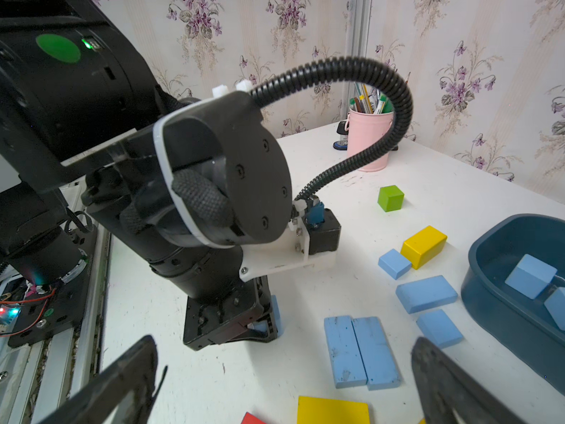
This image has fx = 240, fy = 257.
In top-left-origin pixel coordinates, is the y of the small blue cube seen at (x=530, y=278) minus the y of the block seen at (x=375, y=351) positive or negative?
Answer: negative
Suppose someone at the camera is told the small blue cube seen at (x=530, y=278) is rightward of the oblong blue brick seen at (x=344, y=351). Were they told the truth?
Answer: yes
Suppose a haze effect is added that grows stronger toward the top of the picture; which of the oblong blue brick seen at (x=344, y=351) or the small blue cube seen at (x=530, y=278) looks hazier?
Answer: the small blue cube
Splitting the image with a vertical line between the block seen at (x=375, y=351) and the small blue cube seen at (x=530, y=278), is the block seen at (x=375, y=351) in the right or left part?
Answer: left
